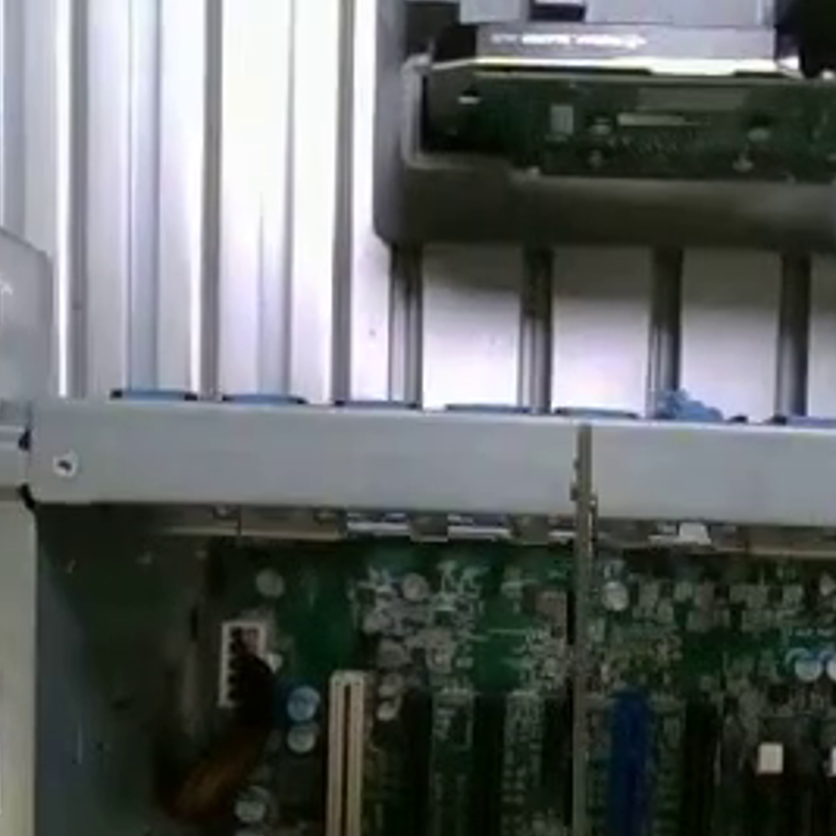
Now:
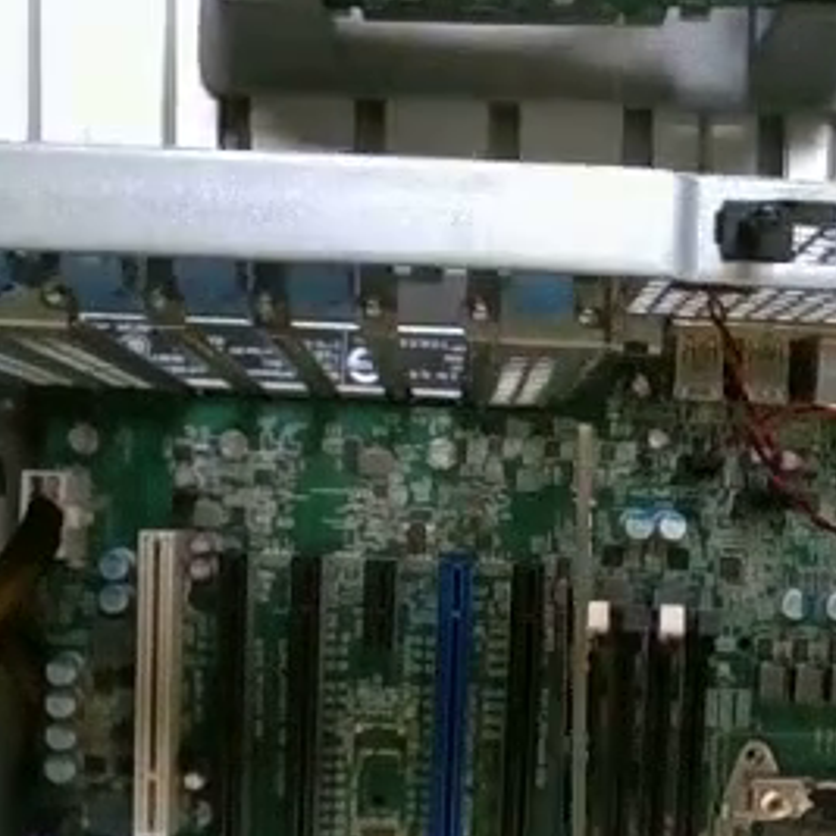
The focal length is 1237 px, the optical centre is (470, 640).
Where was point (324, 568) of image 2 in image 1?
[504, 707]
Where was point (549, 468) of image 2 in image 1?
[719, 610]
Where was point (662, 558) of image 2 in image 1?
[826, 696]
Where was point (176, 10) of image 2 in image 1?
[352, 163]
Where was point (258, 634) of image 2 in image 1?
[437, 769]
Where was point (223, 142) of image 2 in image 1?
[395, 288]
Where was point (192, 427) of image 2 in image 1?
[374, 570]
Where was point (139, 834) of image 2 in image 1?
out of view
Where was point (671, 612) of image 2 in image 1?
out of view
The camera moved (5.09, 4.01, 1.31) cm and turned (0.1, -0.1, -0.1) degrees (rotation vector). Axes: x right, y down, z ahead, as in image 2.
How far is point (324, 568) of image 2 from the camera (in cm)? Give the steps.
Same point in image 1: (504, 707)
Lens distortion: small
Corrected for the turn = (504, 707) rotated by (-0.1, 0.1, 0.1) degrees = (506, 709)
Shift in x = 506 − 324 = 182 px
Pixels from centre = 506 − 470 = 36 px
Depth = (focal length × move right − pixels from centre × move ahead) ÷ shift = (1237 × 5.09 − 36 × 1.31) ÷ 182 = (6296.33 − 47.16) ÷ 182 = 6249.17 ÷ 182 = 34.3 cm
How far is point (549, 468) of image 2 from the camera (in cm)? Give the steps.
Same point in image 1: (719, 610)
Lens distortion: small
Corrected for the turn = (719, 610) rotated by (-0.1, 0.1, 0.1) degrees = (721, 613)
Shift in x = 721 − 549 = 172 px
Pixels from centre = 721 − 470 = 251 px
Depth = (focal length × move right − pixels from centre × move ahead) ÷ shift = (1237 × 5.09 − 251 × 1.31) ÷ 172 = (6296.33 − 328.81) ÷ 172 = 5967.52 ÷ 172 = 34.7 cm
